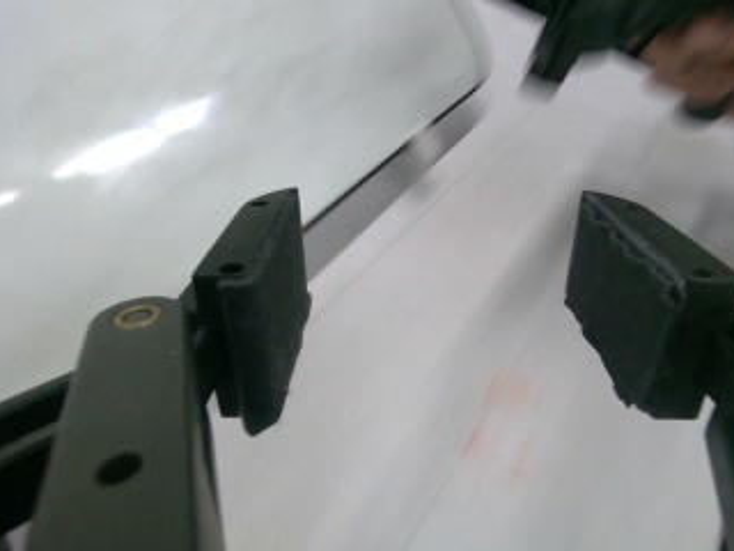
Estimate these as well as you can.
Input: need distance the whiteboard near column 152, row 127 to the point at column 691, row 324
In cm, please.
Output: 19.8 centimeters
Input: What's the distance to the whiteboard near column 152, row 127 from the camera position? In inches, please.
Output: Estimated at 8.0 inches.
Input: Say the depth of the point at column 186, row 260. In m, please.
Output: 0.204 meters.
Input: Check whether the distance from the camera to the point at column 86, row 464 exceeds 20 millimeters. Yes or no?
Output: yes
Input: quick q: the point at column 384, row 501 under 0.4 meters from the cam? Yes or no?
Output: yes
